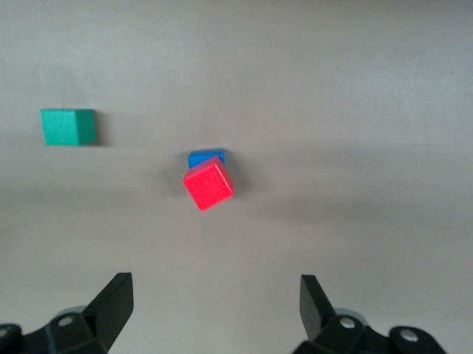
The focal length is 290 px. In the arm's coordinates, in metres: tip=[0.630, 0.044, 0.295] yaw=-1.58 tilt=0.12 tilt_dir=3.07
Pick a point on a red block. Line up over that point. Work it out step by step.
Red block: pixel (208, 181)
Where the gripper would land: (229, 189)
Gap right in the image: about -0.026 m
Gap up in the image: about 0.010 m
Image right, in the arm's axes = (cos(yaw), sin(yaw)) = (cos(-1.58), sin(-1.58)) = (-0.009, -1.000)
Image up, in the arm's axes = (-sin(yaw), cos(yaw)) = (1.000, -0.009)
Move = gap right * image right + gap up * image up = -0.026 * (-0.009, -1.000) + 0.010 * (1.000, -0.009) = (0.010, 0.026) m
Target = tip + move = (0.630, 0.044) + (0.010, 0.026) = (0.640, 0.070) m
Distance to move = sqrt(0.010^2 + 0.026^2) = 0.028 m
Lined up to begin with (within 0.02 m)? 0.028 >= 0.02, so no
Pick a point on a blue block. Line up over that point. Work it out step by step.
Blue block: pixel (197, 156)
Where the gripper would land: (229, 189)
Gap right in the image: about -0.044 m
Gap up in the image: about 0.034 m
Image right, in the arm's axes = (cos(yaw), sin(yaw)) = (cos(-1.58), sin(-1.58)) = (-0.009, -1.000)
Image up, in the arm's axes = (-sin(yaw), cos(yaw)) = (1.000, -0.009)
Move = gap right * image right + gap up * image up = -0.044 * (-0.009, -1.000) + 0.034 * (1.000, -0.009) = (0.034, 0.044) m
Target = tip + move = (0.630, 0.044) + (0.034, 0.044) = (0.664, 0.088) m
Distance to move = sqrt(0.034^2 + 0.044^2) = 0.056 m
Lined up to begin with (within 0.02 m)? 0.056 >= 0.02, so no
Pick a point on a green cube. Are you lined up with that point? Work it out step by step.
Green cube: pixel (66, 127)
Where the gripper would land: (229, 189)
Gap right in the image: about -0.221 m
Gap up in the image: about 0.077 m
Image right, in the arm's axes = (cos(yaw), sin(yaw)) = (cos(-1.58), sin(-1.58)) = (-0.009, -1.000)
Image up, in the arm's axes = (-sin(yaw), cos(yaw)) = (1.000, -0.009)
Move = gap right * image right + gap up * image up = -0.221 * (-0.009, -1.000) + 0.077 * (1.000, -0.009) = (0.079, 0.220) m
Target = tip + move = (0.630, 0.044) + (0.079, 0.220) = (0.709, 0.264) m
Distance to move = sqrt(0.079^2 + 0.220^2) = 0.234 m
Lined up (within 0.02 m)? 0.234 >= 0.02, so no
